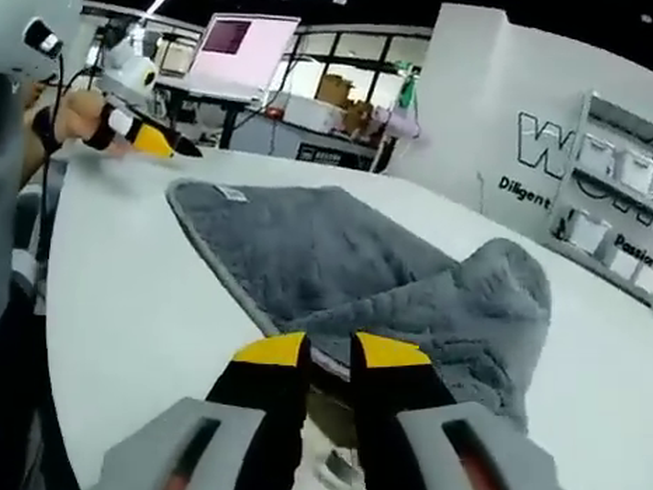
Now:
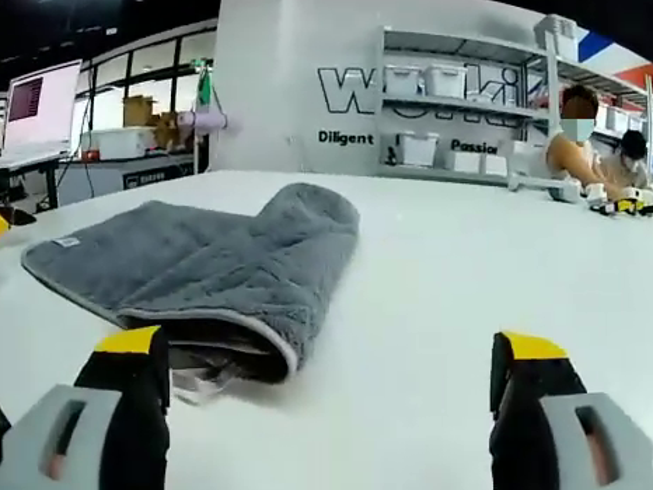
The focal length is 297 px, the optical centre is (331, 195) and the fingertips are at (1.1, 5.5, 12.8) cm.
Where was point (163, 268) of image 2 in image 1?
[349, 286]
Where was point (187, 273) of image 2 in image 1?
[385, 313]
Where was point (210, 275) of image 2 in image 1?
[416, 330]
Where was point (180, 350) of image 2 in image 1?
[342, 414]
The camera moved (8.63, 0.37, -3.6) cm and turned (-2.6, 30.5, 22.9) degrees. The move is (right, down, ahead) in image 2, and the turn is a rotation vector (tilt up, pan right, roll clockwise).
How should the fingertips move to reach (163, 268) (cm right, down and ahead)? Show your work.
Same point in image 1: (349, 286)
Lens distortion: too large to triangulate
Estimated depth ~ 26.5 cm
Right of the camera ~ -17.3 cm
Down from the camera ~ 7.5 cm
Offset = (right, down, depth) - fingertips = (-17.3, 7.5, 26.5) - (1.1, 5.5, 12.8) = (-18.4, 2.0, 13.7) cm
Between the fingers? no
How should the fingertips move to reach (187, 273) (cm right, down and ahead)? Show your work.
Same point in image 1: (385, 313)
Lens distortion: too large to triangulate
Estimated depth ~ 22.3 cm
Right of the camera ~ -12.1 cm
Down from the camera ~ 6.6 cm
Offset = (right, down, depth) - fingertips = (-12.1, 6.6, 22.3) - (1.1, 5.5, 12.8) = (-13.2, 1.1, 9.5) cm
Between the fingers? no
